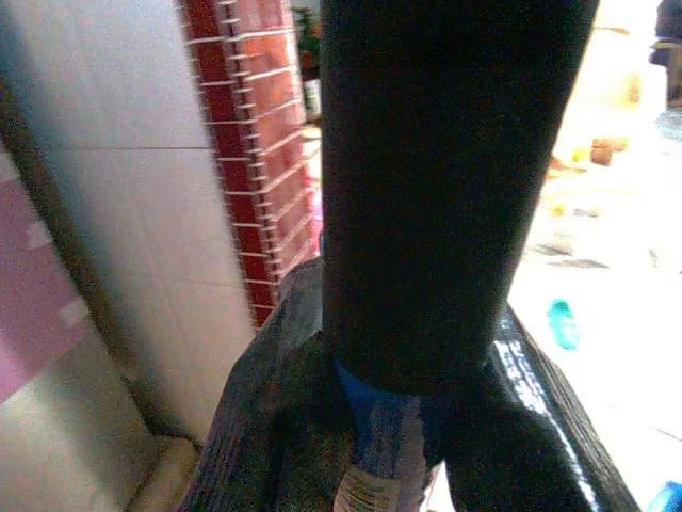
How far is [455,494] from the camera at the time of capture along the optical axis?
0.207 ft

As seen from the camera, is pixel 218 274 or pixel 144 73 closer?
pixel 144 73

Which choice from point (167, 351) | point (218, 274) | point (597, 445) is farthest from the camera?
point (167, 351)

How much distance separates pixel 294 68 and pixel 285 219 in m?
0.21

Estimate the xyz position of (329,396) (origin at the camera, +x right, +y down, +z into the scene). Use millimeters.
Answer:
(-2, 21, 60)

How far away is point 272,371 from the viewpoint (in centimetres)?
6.1

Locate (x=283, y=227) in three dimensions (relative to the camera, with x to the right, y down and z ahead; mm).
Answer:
(-83, -28, 624)

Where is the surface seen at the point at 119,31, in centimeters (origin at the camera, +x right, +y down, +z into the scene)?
(-27.4, -26.5, 53.4)

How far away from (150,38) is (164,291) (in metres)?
0.41

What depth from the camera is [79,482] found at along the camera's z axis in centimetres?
73.6

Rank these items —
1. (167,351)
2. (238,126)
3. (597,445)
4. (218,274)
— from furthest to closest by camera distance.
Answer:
(167,351) → (218,274) → (238,126) → (597,445)

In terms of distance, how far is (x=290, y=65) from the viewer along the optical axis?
0.60 meters

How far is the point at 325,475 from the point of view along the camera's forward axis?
0.202 ft

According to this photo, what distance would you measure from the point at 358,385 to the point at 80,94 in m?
0.70

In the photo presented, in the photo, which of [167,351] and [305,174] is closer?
[305,174]

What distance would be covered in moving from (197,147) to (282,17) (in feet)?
0.66

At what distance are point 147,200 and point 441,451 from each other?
0.68m

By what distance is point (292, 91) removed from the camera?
1.996 ft

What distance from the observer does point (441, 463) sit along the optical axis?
73mm

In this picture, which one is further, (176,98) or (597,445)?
(176,98)

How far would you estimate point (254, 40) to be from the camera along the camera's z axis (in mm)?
498

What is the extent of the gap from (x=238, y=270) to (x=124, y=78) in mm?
301

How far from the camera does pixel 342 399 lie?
63mm
